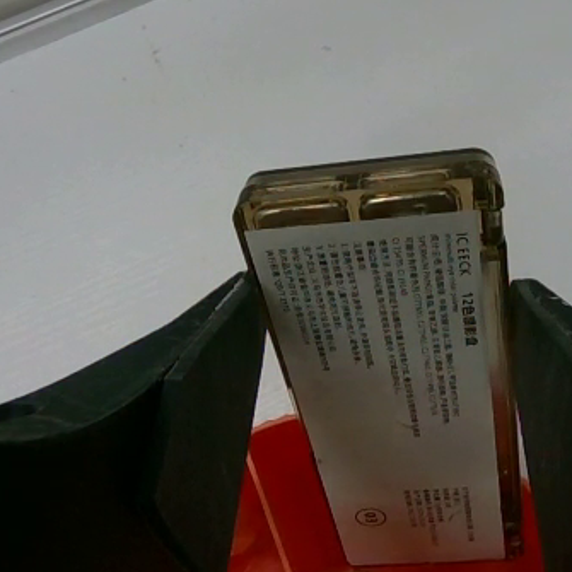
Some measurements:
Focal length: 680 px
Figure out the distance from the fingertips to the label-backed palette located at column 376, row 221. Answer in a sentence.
The label-backed palette located at column 376, row 221 sits 26 mm from the gripper's fingertips.
